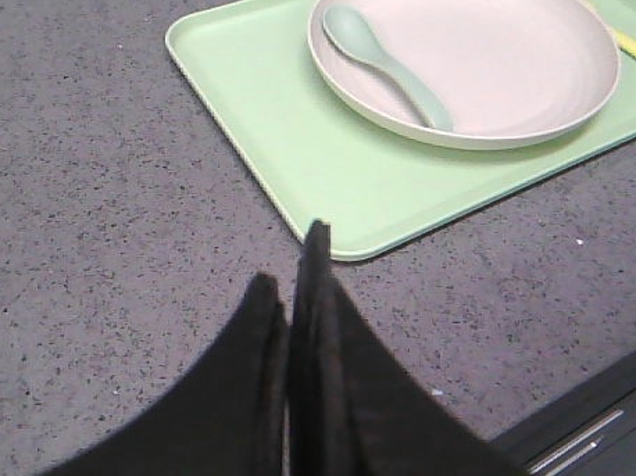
| lens-to-pixel (52, 371) distance | 348 mm |
| range to pixel (285, 217) | 400 mm |
| farther item, pixel (168, 460) vs pixel (599, 164) | pixel (599, 164) |
| pixel (620, 269) distance to camera | 397 mm |
| spatial distance pixel (202, 182) to pixel (599, 164) | 259 mm |
| d(pixel (168, 460), pixel (392, 176)) | 378 mm |
